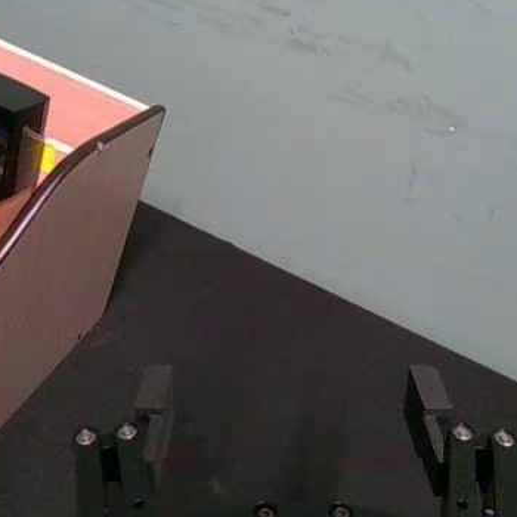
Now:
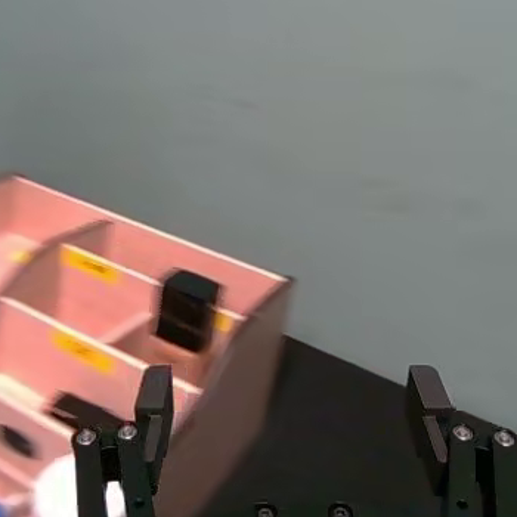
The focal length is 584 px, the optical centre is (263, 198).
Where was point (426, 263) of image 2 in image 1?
[332, 123]
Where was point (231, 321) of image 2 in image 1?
[58, 157]
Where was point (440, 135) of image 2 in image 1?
out of view
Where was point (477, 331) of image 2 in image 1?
[382, 211]
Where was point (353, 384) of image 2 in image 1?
[227, 266]
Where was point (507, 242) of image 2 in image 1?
[436, 104]
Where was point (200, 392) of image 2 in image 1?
out of view
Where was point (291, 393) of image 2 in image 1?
[147, 273]
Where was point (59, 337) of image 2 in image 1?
out of view
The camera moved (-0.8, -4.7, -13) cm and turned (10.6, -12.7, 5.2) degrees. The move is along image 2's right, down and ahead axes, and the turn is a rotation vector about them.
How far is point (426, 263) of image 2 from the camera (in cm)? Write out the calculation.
Same point in image 1: (332, 123)
Lens distortion: small
Without the rotation = (332, 123) rotated by (-10.6, 12.7, -5.2) degrees = (466, 218)
Disparity in y = 218 - 263 = -45 px
Pixels from centre = 218 - 198 = 20 px
Depth = (focal length * move down - pixels from centre * move ahead) / disparity = (584 * (-4.7) - 20 * (-13)) / (-45) = (-2744.8 - (-260)) / (-45) = -2484.8 / (-45) = 55.2 cm
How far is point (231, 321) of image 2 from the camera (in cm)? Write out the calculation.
Same point in image 1: (58, 157)
Lens distortion: small
Without the rotation = (58, 157) rotated by (-10.6, 12.7, -5.2) degrees = (196, 277)
Disparity in y = 277 - 321 = -44 px
Pixels from centre = 277 - 198 = 79 px
Depth = (focal length * move down - pixels from centre * move ahead) / disparity = (584 * (-4.7) - 79 * (-13)) / (-44) = (-2744.8 - (-1027)) / (-44) = -1717.8 / (-44) = 39.0 cm
